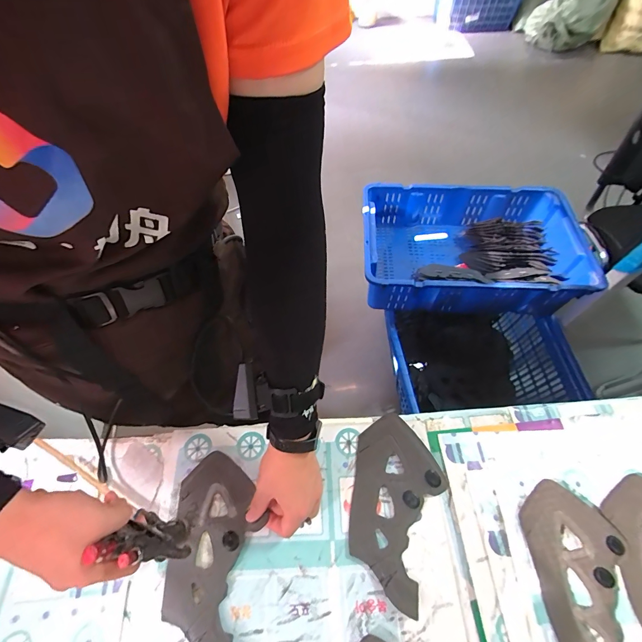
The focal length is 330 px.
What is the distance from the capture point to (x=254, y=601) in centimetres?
41.3

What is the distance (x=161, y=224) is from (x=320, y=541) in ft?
1.418

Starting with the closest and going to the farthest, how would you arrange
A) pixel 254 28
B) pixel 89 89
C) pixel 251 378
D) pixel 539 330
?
pixel 89 89 → pixel 254 28 → pixel 251 378 → pixel 539 330

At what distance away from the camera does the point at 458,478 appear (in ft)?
1.600

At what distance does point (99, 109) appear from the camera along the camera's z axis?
18.1 centimetres

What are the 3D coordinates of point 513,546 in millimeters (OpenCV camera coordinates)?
(256, 299, 441)

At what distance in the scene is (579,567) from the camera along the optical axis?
0.432 metres

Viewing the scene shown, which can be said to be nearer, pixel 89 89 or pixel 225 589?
pixel 89 89

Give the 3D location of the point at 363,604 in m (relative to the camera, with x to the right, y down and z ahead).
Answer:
(0.052, 0.351, 0.413)

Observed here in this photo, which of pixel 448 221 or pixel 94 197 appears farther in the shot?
pixel 448 221

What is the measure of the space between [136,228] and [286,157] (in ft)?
0.487

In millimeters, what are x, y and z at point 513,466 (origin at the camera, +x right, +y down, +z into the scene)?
(283, 214, 491)

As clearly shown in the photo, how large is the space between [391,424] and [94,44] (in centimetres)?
50.1

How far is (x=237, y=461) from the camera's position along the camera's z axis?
494 mm

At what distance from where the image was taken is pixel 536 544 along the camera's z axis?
44.4cm

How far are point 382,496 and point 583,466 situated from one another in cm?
30.5

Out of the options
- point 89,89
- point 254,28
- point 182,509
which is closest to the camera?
point 89,89

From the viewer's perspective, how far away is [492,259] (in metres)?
1.108

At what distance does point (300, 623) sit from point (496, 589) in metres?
0.248

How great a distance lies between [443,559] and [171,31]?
22.91 inches

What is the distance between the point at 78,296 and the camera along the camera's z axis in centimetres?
30.4

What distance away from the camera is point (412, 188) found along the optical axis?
1.148 meters

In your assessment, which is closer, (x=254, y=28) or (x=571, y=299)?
(x=254, y=28)
